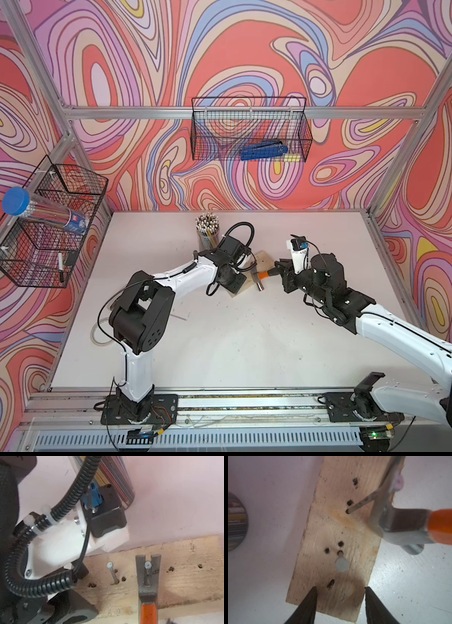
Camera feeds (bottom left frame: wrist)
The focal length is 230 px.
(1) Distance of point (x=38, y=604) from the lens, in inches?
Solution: 7.9
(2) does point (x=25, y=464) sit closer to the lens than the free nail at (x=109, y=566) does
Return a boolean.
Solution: True
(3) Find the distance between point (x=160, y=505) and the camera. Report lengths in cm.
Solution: 39.1
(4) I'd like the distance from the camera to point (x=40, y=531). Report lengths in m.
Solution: 0.188
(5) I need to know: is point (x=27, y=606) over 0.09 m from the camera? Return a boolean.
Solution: True
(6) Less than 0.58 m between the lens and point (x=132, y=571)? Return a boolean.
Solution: True
